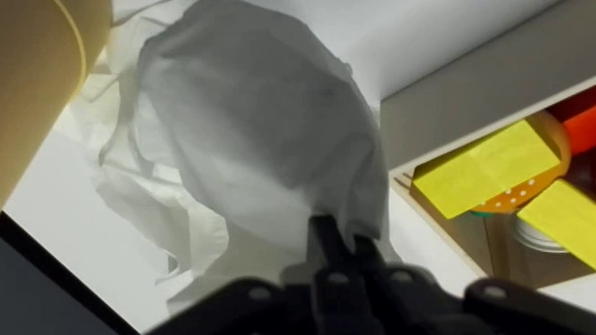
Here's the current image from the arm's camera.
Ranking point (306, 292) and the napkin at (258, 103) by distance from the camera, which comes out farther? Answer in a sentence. The napkin at (258, 103) is the farther one.
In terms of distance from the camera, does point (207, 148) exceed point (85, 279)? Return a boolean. False
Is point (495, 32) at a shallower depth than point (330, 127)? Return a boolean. False
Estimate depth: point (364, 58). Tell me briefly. Depth: 0.323 m.
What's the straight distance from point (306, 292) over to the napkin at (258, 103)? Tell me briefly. Around 0.060 m.
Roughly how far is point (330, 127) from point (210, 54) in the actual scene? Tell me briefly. Around 0.042 m.
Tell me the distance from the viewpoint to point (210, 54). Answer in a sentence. That's 0.169 m.
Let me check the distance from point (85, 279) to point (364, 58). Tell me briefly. Around 0.323 m.
